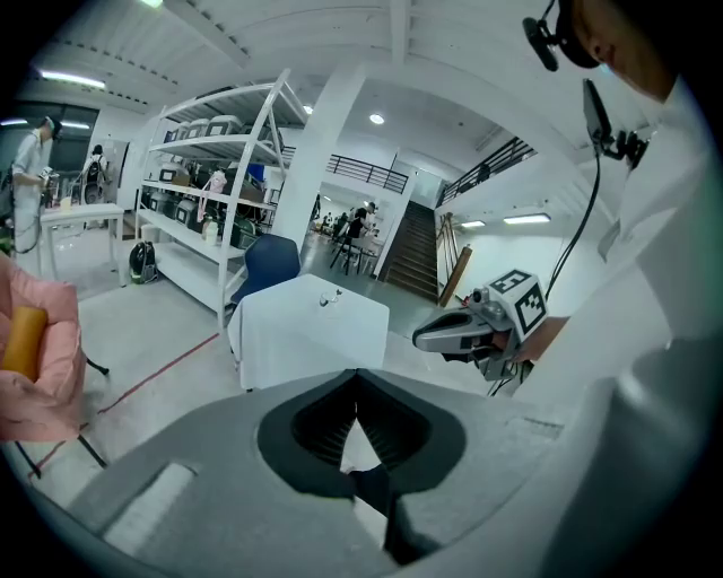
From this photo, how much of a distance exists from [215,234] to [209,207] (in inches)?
17.79

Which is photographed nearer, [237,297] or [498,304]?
[498,304]

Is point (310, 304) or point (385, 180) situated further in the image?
point (385, 180)

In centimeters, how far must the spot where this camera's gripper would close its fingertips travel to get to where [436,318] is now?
16.9

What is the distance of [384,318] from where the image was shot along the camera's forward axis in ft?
3.211

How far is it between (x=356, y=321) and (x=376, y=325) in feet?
0.367

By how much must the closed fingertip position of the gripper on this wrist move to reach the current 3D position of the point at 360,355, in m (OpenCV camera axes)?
(-0.002, 0.198, 0.499)

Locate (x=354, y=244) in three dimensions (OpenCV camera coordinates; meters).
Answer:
(-0.090, -0.760, 2.921)

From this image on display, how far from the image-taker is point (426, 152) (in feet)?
17.895

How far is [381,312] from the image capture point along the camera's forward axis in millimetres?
1046

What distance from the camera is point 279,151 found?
1.069 meters

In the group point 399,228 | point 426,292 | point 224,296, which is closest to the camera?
point 224,296

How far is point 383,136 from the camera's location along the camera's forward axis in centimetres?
537.2

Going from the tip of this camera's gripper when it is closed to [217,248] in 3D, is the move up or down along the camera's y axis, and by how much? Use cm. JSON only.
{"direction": "up", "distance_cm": 36.6}

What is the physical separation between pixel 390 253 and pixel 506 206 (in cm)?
302.1

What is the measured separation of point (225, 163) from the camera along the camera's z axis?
1.477 m

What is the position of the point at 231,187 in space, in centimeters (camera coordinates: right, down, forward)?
(-105.8, -82.7, 109.2)

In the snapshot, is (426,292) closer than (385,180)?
Yes

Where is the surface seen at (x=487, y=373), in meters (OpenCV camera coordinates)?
(0.191, 0.127, 0.203)

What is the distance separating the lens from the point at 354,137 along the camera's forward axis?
5.574 metres

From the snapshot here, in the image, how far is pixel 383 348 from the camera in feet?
2.287

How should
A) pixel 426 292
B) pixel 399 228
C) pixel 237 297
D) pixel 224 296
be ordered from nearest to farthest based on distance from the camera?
pixel 237 297 < pixel 224 296 < pixel 399 228 < pixel 426 292

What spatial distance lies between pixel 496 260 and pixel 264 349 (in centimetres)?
525.2

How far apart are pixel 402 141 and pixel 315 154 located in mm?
6590

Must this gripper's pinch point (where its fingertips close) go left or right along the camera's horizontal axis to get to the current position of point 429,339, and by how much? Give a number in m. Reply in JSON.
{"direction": "right", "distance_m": 0.085}

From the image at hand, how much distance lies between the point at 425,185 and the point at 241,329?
8.078 metres

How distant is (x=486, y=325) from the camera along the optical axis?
0.189 metres
